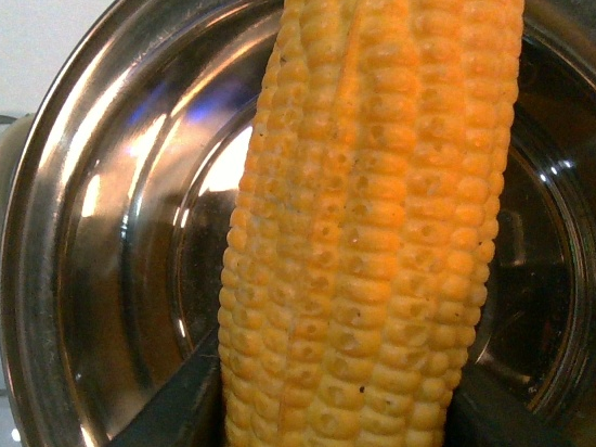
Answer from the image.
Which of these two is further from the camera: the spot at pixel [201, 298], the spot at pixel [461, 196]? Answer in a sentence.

The spot at pixel [201, 298] is deeper.

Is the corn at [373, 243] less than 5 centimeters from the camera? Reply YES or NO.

NO

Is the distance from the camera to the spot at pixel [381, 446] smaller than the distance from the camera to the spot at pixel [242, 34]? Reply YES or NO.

YES

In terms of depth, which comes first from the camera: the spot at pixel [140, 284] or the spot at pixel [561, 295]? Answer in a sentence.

It's the spot at pixel [561, 295].

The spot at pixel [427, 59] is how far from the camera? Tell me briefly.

About 6.6 centimeters.

